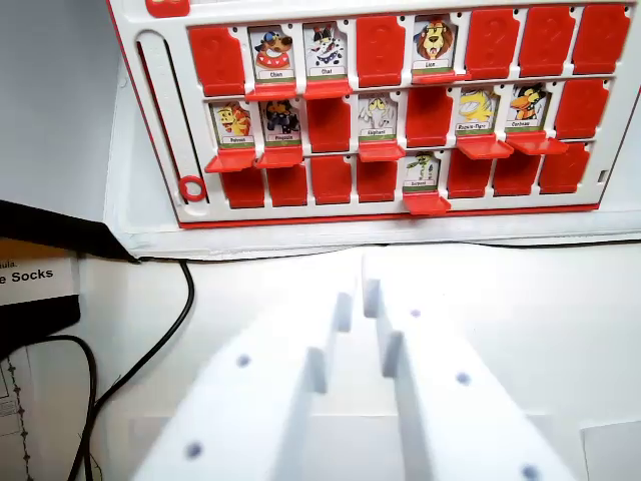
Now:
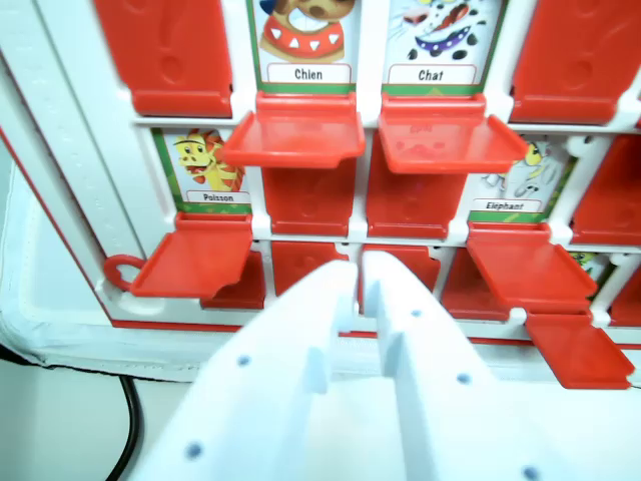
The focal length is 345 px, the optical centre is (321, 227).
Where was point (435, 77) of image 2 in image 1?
[328, 72]
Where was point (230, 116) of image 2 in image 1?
[244, 93]
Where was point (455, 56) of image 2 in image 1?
[334, 63]
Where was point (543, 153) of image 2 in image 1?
[384, 103]
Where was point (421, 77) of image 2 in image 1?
[322, 72]
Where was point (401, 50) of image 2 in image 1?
[312, 62]
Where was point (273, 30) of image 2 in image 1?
[260, 57]
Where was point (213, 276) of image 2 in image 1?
[240, 165]
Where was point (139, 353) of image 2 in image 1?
[194, 244]
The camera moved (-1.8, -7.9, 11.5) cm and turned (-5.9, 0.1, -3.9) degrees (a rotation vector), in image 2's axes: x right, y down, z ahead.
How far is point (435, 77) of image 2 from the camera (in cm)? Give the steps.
In image 1: (328, 72)
Lens distortion: small
Corrected for the turn = (328, 72) rotated by (5.9, -0.1, 3.9) degrees = (340, 28)
Shift in x = 340 - 435 = -95 px
Pixels from centre = 340 - 321 = 19 px
Depth = (focal length * move right - pixels from centre * move ahead) / shift = (345 * (-1.8) - 19 * 11.5) / (-95) = (-621 - 218.5) / (-95) = -839.5 / (-95) = 8.8 cm
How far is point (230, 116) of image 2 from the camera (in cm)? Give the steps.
In image 1: (244, 93)
Lens distortion: small
Corrected for the turn = (244, 93) rotated by (5.9, -0.1, 3.9) degrees = (251, 45)
Shift in y = 45 - 116 = -71 px
Pixels from centre = 45 - 227 = -182 px
Depth = (focal length * move down - pixels from centre * move ahead) / shift = (345 * (-7.9) - (-182) * 11.5) / (-71) = (-2725.5 - (-2093)) / (-71) = -632.5 / (-71) = 8.9 cm
